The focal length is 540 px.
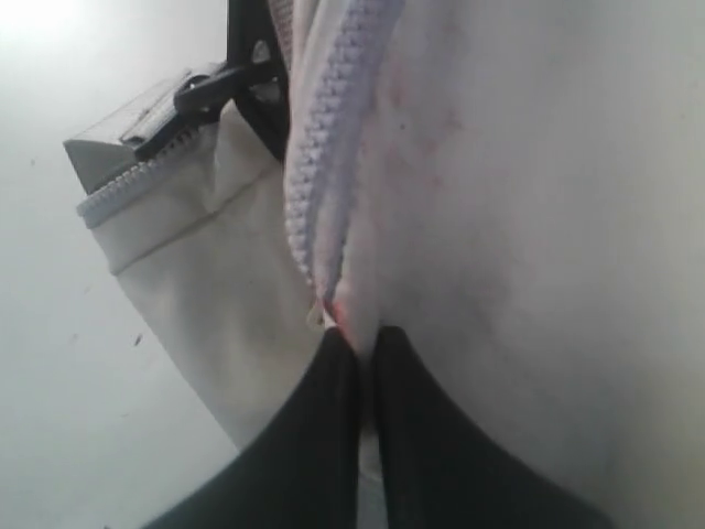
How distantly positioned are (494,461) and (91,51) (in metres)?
0.31

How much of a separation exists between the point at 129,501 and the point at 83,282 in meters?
0.10

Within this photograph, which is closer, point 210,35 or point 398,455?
point 398,455

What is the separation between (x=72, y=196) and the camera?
27.3 cm

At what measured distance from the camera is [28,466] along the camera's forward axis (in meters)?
0.23

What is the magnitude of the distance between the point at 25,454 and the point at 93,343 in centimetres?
5.3

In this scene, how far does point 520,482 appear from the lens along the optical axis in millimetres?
64

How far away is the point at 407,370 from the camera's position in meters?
0.10

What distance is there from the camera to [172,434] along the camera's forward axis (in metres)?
0.23

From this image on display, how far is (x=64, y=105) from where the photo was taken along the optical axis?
292 mm

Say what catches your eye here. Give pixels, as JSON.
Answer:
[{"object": "closed zipper teeth", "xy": [305, 168]}]

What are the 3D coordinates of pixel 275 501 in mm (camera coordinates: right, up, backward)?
(-8, -29, -61)

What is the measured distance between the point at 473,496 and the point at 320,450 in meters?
0.02

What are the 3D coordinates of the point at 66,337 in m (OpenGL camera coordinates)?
(-0.131, -0.045, -0.252)

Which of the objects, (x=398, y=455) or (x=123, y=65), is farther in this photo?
(x=123, y=65)

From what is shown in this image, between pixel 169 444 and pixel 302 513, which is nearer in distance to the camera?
pixel 302 513

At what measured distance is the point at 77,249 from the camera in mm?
264

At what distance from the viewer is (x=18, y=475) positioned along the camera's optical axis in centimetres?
23.5
